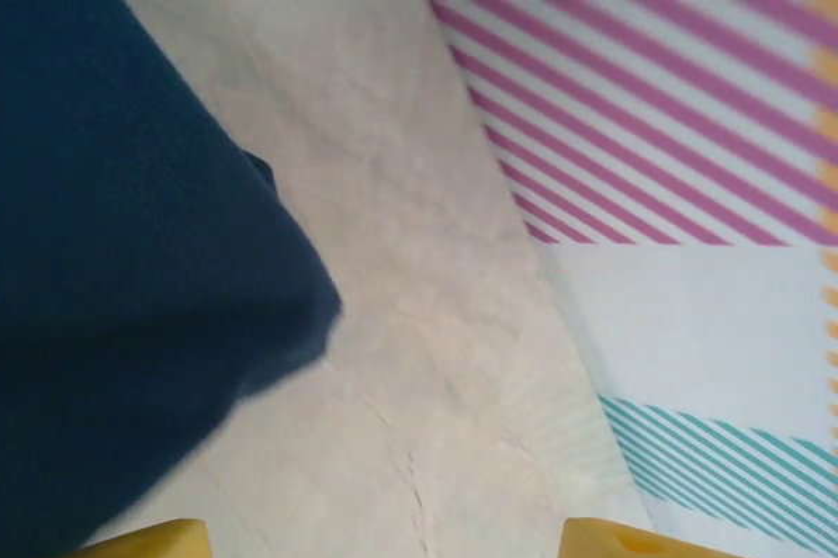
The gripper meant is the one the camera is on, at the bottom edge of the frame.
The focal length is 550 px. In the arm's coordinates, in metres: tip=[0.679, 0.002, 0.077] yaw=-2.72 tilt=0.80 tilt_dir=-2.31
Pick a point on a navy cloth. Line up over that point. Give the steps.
Navy cloth: at (93, 253)
Spot straight below the gripper: (251, 473)
Gap right in the picture ≈ -0.031 m
Gap up in the picture ≈ 0.049 m
Picture right, in the arm's axes = (cos(yaw), sin(yaw)) = (cos(-2.72), sin(-2.72)) = (-0.912, -0.409)
Picture up, in the arm's axes = (-sin(yaw), cos(yaw)) = (0.409, -0.912)
Move = gap right * picture right + gap up * picture up = -0.031 * (-0.912, -0.409) + 0.049 * (0.409, -0.912) = (0.048, -0.032) m
Goal = tip + move = (0.679, 0.002) + (0.048, -0.032) = (0.727, -0.030) m
Distance to move = sqrt(0.048^2 + (-0.032)^2) = 0.058 m
Lined up before the move (within 0.02 m)? 0.058 >= 0.02, so no
